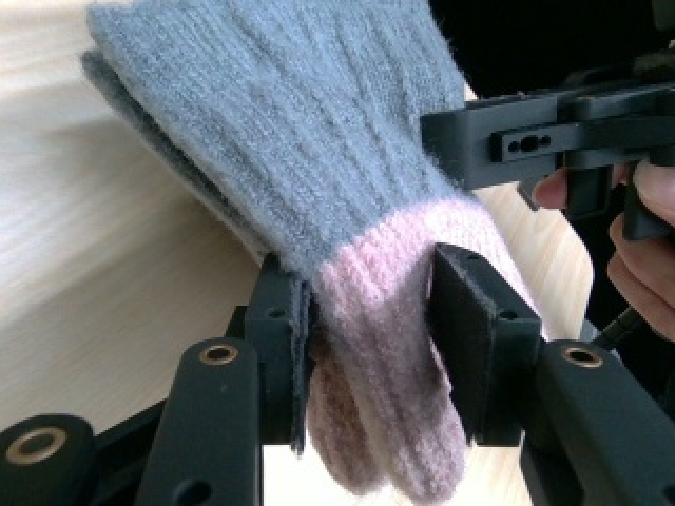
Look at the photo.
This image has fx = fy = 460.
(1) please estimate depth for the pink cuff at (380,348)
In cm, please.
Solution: 8.9
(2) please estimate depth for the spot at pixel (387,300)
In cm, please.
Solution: 9.2
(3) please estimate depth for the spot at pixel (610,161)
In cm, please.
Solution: 13.7
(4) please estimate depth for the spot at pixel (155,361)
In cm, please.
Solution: 13.5
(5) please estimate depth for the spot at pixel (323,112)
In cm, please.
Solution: 10.3
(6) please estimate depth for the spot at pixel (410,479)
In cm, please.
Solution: 8.8
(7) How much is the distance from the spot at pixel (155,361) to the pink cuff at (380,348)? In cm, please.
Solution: 7.9
